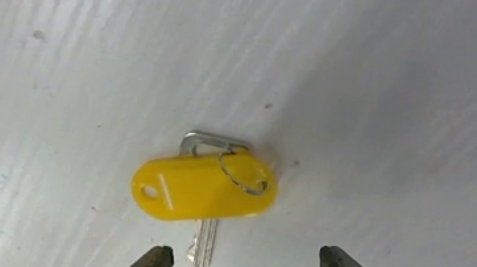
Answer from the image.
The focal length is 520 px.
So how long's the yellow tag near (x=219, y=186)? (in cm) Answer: It's about 4.7 centimeters long.
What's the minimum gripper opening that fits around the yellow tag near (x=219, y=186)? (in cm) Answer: Looks like 2.0 centimeters.
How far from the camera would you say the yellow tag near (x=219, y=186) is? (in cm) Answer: Depth: 15.9 centimeters.
